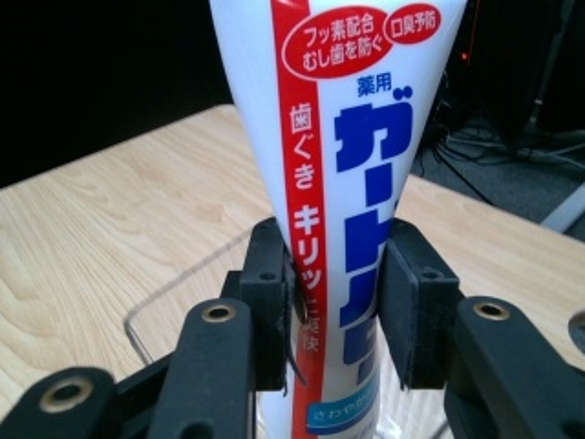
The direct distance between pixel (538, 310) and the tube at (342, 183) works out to 254 mm.
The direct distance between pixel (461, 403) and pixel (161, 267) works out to 296 mm.
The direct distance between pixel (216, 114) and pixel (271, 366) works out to 551 mm.
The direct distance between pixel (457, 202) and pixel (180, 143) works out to 345 mm.
